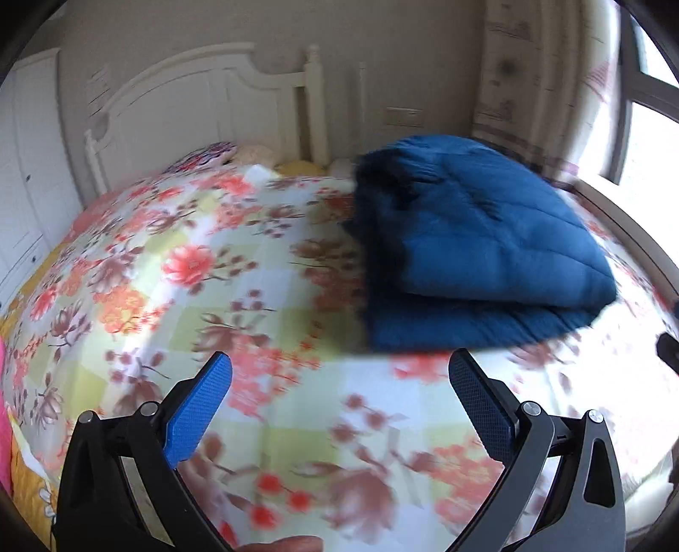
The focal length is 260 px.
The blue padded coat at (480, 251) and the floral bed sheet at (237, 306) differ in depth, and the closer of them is the blue padded coat.
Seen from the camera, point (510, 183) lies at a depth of 19.3 cm.
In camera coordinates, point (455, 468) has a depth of 12.4 cm.
